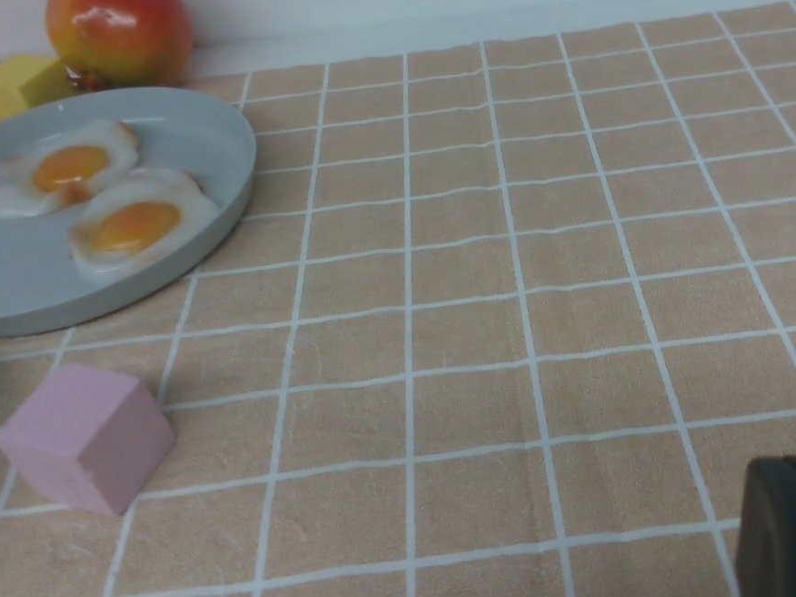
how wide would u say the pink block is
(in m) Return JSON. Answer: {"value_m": 0.047}
